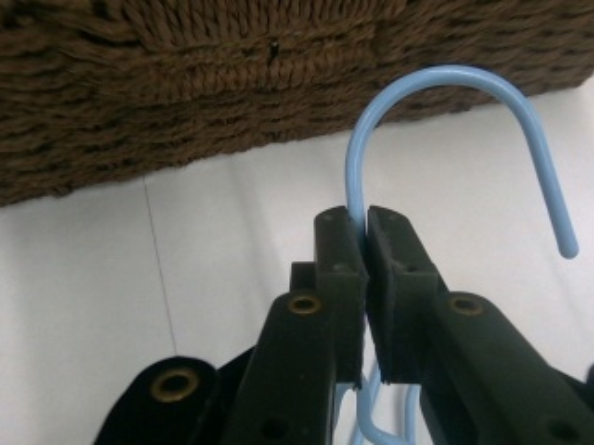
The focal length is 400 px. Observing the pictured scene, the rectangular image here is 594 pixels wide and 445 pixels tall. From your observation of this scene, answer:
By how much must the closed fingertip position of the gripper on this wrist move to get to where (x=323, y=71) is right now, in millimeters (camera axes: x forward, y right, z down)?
(42, -5, -64)

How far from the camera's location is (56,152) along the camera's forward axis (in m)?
0.165

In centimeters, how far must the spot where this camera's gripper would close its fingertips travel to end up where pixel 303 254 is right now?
7.8

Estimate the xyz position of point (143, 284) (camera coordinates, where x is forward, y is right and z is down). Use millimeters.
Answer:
(181, -67, 27)

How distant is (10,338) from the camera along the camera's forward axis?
17.1cm

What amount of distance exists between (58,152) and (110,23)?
79mm

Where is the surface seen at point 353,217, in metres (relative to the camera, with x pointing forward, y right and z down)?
(0.111, 0.016, -0.001)

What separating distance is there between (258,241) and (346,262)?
11.3cm

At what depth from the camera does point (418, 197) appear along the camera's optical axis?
0.200 meters

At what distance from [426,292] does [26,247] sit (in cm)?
17.9

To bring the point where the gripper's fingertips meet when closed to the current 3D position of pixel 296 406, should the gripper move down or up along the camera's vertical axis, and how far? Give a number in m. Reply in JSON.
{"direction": "down", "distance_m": 0.016}

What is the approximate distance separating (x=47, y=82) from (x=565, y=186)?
234 mm

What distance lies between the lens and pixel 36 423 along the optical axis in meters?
0.162

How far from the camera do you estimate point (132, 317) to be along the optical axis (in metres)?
0.176

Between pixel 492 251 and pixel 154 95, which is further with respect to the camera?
pixel 492 251

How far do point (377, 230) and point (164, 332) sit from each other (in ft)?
0.391

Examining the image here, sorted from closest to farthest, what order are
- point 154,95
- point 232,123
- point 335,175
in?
point 154,95 < point 232,123 < point 335,175

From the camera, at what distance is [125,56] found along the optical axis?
0.117m

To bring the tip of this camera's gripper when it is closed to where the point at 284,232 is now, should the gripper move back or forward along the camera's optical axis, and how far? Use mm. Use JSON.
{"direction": "forward", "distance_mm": 79}

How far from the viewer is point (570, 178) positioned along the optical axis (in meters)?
0.209

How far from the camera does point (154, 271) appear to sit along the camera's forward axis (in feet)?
0.599

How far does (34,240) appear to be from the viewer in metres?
0.184

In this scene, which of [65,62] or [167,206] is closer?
[65,62]

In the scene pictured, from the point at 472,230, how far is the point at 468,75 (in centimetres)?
11.2

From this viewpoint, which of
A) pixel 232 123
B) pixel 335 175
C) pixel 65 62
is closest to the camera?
pixel 65 62

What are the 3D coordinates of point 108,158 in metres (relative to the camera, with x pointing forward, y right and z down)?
(0.174, -0.079, -0.027)

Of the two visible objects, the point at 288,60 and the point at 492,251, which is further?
the point at 492,251
